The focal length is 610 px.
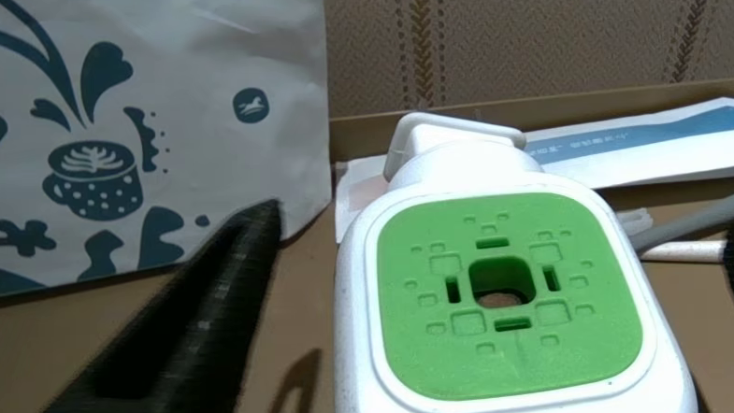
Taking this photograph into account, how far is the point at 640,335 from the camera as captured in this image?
0.072 meters

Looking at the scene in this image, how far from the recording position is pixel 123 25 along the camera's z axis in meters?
0.175

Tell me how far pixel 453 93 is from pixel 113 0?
139mm

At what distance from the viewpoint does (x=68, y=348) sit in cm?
19.8

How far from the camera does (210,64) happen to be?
0.184 meters

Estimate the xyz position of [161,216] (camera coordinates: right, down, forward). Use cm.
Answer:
(-6.4, 0.4, 20.3)

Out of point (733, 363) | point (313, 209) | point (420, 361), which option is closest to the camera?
point (420, 361)

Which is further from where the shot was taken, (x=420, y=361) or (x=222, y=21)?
(x=222, y=21)

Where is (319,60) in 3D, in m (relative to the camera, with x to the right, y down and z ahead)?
(-0.014, -0.045, 0.193)

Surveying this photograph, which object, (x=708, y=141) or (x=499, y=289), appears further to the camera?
(x=708, y=141)

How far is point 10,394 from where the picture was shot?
18.8 cm

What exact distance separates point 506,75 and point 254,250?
0.187 metres

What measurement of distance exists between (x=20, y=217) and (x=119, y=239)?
2.7cm

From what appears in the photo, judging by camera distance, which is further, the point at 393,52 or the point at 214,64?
the point at 393,52

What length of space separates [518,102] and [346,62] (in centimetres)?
7.2

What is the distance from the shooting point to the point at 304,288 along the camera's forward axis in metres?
0.202

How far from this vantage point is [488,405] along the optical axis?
7.0 centimetres

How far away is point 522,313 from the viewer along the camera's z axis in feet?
0.253

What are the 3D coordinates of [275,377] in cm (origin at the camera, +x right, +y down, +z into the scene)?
(-2.6, 4.9, 17.8)

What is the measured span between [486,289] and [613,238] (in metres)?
0.020

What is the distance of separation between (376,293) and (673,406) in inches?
1.60

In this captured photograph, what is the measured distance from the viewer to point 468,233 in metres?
0.088

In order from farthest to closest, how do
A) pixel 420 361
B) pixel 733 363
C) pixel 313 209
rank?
pixel 313 209 → pixel 733 363 → pixel 420 361
